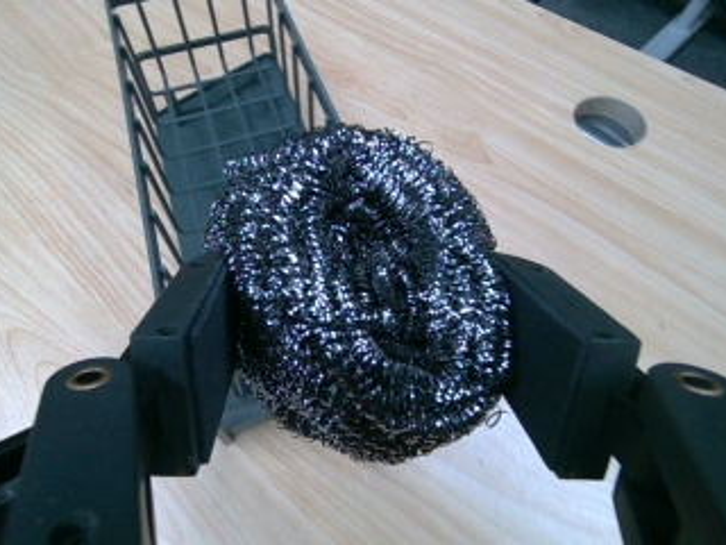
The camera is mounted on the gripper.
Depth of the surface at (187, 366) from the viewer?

The depth is 0.069 m.

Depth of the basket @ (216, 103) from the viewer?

The depth is 0.319 m.

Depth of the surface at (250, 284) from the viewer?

The depth is 0.087 m.

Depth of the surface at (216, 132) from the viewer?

The depth is 0.311 m.

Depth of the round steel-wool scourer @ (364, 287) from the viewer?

The depth is 0.088 m.

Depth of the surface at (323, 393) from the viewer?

The depth is 0.080 m.

